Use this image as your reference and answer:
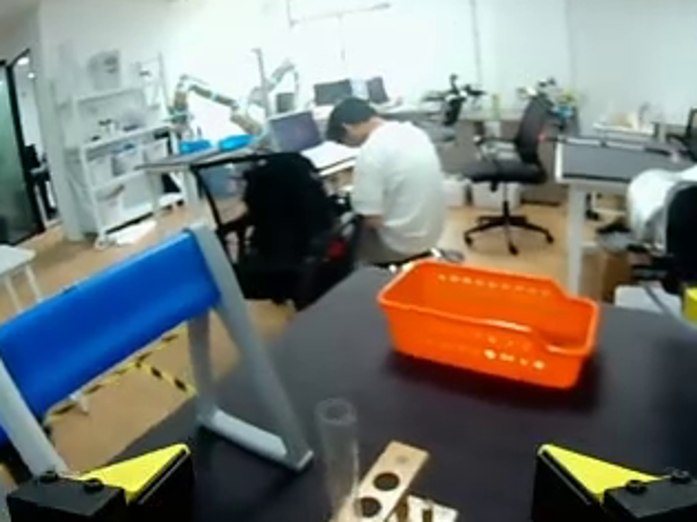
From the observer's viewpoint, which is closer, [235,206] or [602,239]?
[235,206]

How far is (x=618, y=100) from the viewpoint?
13.781ft

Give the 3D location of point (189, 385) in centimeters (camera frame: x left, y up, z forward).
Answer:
(69.5, -53.8, 191.4)

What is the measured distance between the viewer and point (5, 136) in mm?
4410

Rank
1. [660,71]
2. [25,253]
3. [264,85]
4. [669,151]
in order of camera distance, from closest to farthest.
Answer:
1. [25,253]
2. [669,151]
3. [264,85]
4. [660,71]

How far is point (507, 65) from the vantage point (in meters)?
4.706

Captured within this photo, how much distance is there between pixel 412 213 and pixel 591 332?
141.5cm

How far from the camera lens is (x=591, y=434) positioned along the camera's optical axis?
464 millimetres

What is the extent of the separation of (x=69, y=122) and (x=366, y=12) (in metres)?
3.700

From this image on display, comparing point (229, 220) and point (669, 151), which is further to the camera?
point (669, 151)

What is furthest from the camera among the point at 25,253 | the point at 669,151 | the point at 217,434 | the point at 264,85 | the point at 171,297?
the point at 264,85

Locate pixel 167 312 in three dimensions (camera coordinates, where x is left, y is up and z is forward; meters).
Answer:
(0.153, -0.043, 0.373)

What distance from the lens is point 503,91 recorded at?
482.8 cm

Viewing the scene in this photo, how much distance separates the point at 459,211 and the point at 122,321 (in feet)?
11.882

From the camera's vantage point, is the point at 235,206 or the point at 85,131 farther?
the point at 85,131

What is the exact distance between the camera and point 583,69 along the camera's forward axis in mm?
4283

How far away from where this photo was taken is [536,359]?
1.790 ft

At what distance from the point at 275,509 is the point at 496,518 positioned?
22.0 cm

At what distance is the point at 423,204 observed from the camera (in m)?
1.927

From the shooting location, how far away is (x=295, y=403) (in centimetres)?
58.6

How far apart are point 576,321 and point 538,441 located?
0.746 ft

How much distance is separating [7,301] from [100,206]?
1.418 meters

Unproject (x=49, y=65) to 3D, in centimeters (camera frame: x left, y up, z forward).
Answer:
(293.2, 195.2, 364.6)
